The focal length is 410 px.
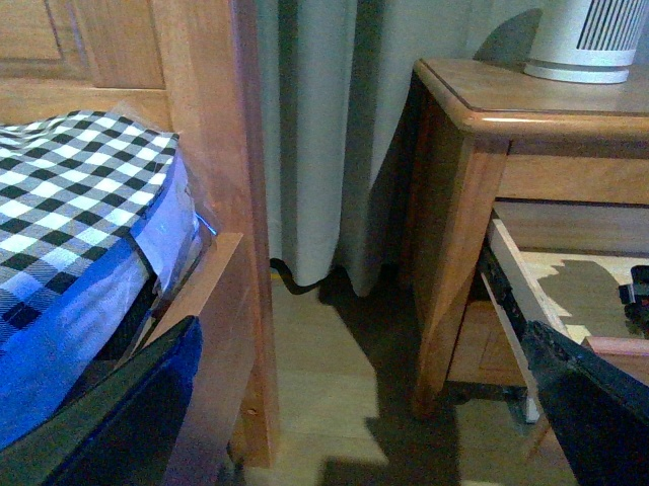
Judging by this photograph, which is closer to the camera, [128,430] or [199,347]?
[128,430]

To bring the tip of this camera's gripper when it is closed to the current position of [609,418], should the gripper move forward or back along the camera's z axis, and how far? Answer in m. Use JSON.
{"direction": "back", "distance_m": 0.027}

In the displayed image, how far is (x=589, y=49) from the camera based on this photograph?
1.679ft

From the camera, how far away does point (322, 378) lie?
2.353ft

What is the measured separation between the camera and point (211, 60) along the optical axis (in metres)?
0.298

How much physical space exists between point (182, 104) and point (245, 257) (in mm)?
151

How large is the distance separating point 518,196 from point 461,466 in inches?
15.80

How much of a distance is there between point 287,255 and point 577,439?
0.854 metres

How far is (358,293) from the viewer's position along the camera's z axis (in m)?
0.893

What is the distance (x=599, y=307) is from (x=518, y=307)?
92 mm

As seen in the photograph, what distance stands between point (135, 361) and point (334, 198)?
763mm

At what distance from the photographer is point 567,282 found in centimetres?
40.8

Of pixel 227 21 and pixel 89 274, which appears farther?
pixel 227 21

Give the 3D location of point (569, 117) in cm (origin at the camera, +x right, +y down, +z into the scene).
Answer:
(23.0, -12.3, 37.6)

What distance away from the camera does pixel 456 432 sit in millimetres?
627

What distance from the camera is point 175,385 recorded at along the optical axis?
0.088 meters

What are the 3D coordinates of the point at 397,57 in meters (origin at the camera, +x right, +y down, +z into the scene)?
(0.119, -0.313, 0.657)

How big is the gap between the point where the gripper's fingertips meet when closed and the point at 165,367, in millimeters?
46

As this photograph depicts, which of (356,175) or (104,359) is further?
(356,175)

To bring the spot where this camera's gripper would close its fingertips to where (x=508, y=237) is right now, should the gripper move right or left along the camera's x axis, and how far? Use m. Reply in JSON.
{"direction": "right", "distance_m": 0.172}

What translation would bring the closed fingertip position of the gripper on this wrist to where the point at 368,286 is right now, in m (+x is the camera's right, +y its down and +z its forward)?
(0.089, 0.060, 0.790)

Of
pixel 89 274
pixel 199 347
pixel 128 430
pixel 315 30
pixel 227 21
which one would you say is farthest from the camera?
pixel 315 30

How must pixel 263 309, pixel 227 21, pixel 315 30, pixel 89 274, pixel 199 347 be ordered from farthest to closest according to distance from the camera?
1. pixel 315 30
2. pixel 263 309
3. pixel 227 21
4. pixel 89 274
5. pixel 199 347

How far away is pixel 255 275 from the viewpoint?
1.372 ft

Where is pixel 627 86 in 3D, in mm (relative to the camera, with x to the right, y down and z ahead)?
(387, -208, 513)

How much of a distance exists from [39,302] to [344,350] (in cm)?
62.7

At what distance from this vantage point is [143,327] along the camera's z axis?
10.19 inches
